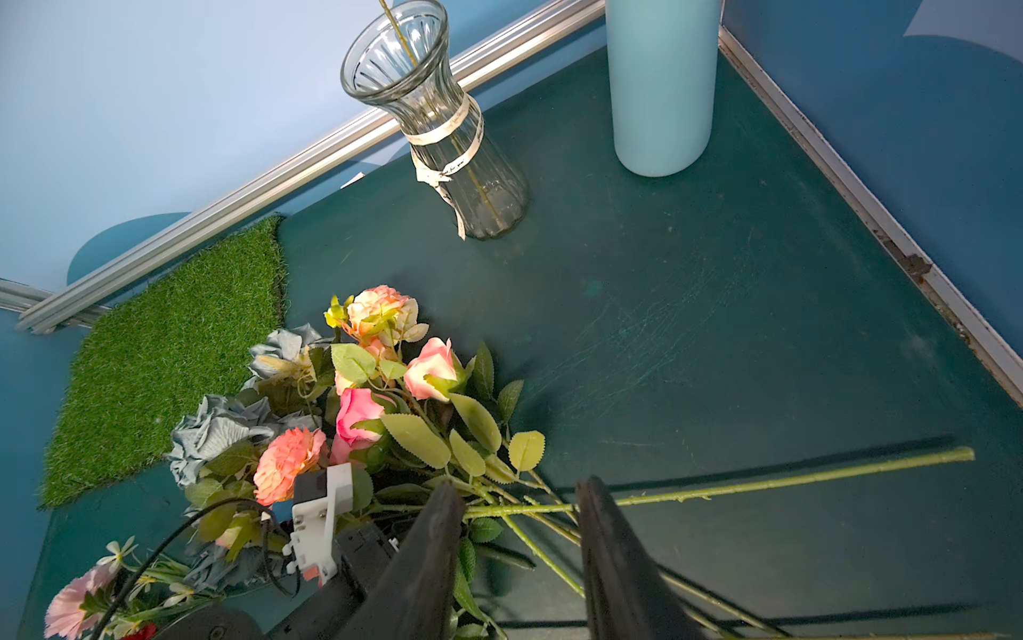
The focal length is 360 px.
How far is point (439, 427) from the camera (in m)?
0.368
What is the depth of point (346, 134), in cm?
50.8
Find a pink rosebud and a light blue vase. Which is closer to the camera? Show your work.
Pink rosebud: pixel (435, 363), depth ≈ 37.0 cm
Light blue vase: pixel (662, 34), depth ≈ 26.8 cm
Comparison: 26.8 < 37.0
Closer: light blue vase
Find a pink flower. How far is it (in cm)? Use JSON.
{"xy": [289, 456], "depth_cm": 31.6}
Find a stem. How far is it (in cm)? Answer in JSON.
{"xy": [861, 470], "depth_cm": 26.3}
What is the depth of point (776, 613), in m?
0.252
